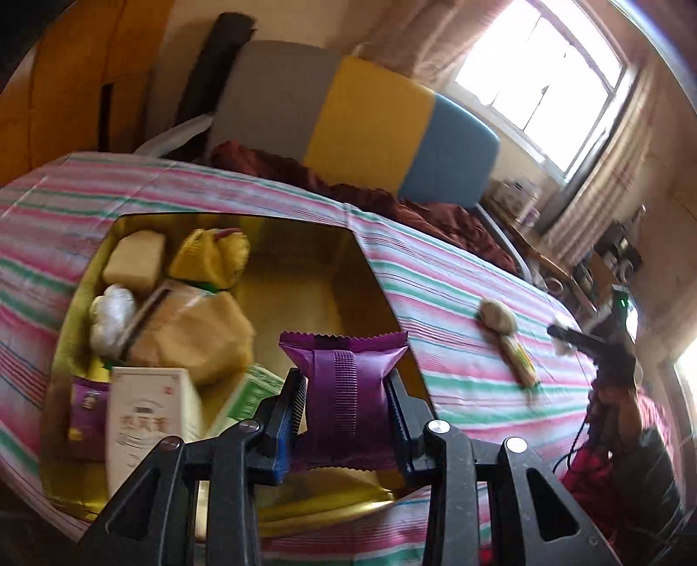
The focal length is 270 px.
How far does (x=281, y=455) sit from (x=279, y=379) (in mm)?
112

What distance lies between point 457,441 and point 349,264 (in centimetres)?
26.0

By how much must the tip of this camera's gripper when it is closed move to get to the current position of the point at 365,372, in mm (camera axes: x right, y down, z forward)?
(9, -9, -34)

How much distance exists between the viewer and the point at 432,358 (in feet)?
0.959

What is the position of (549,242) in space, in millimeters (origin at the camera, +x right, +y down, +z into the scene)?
(1386, -410, 1373)

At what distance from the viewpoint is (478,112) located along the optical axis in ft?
3.259

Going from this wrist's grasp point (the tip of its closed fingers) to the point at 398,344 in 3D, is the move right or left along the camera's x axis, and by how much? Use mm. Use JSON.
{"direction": "right", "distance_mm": 24}

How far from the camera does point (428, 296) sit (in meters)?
0.376

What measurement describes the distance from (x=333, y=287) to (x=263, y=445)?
0.833 feet

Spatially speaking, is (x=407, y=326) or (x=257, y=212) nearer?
(x=407, y=326)

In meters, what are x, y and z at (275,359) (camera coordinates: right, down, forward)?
(-0.059, 0.050, 0.226)

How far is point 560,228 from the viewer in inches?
50.85

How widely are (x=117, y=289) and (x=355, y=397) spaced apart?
0.219 meters

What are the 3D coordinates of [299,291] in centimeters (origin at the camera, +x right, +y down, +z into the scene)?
(-4.7, -1.3, 29.0)

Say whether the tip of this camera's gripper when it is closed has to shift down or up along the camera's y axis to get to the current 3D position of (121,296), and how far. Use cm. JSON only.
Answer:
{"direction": "up", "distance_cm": 4.0}

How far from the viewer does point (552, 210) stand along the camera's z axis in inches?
52.45

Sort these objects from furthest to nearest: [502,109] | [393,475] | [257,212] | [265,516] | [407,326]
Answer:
[502,109] → [257,212] → [407,326] → [393,475] → [265,516]

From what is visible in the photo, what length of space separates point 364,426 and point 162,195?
418mm

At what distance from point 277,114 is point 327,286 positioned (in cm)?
79.7

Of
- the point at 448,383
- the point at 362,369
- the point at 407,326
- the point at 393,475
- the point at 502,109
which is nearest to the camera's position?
the point at 362,369

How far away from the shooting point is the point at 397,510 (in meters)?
0.168

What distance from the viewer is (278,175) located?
20.13 inches

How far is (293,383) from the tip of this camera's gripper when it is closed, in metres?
0.037

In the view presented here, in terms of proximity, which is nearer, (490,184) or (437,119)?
(437,119)

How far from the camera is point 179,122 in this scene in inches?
29.33

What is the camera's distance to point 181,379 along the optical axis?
0.128 m

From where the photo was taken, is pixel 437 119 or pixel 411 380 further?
pixel 437 119
